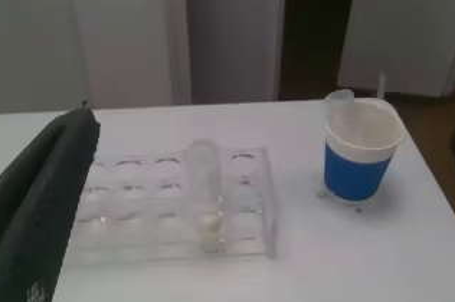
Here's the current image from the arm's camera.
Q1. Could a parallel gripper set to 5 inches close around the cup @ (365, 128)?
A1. Yep

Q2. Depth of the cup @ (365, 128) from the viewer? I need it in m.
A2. 0.47 metres

